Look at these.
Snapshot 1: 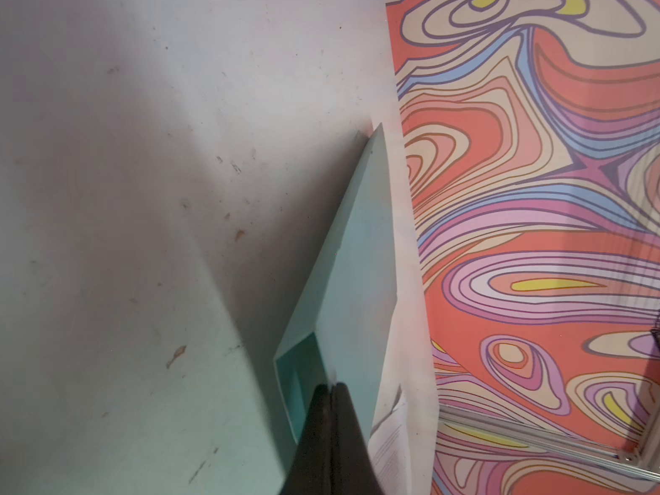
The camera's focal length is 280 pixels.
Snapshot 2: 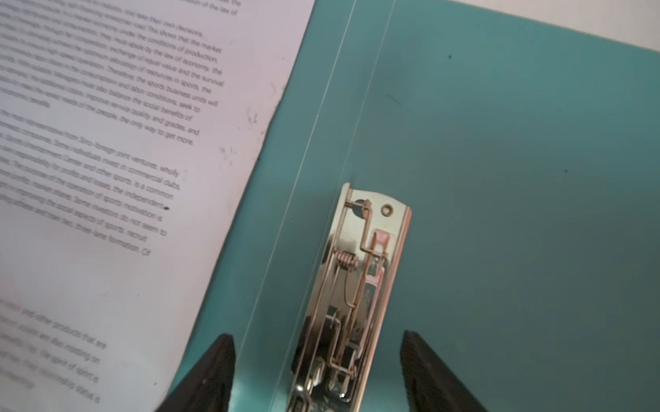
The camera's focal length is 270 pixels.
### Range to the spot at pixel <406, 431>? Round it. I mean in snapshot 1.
0.49 meters

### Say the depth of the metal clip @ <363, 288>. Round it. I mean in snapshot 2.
0.12 meters

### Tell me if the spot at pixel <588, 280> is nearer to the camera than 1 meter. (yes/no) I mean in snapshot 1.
yes

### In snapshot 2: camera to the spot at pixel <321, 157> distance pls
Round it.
0.13 meters

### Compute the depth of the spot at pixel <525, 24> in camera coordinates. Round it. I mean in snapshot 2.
0.14 meters

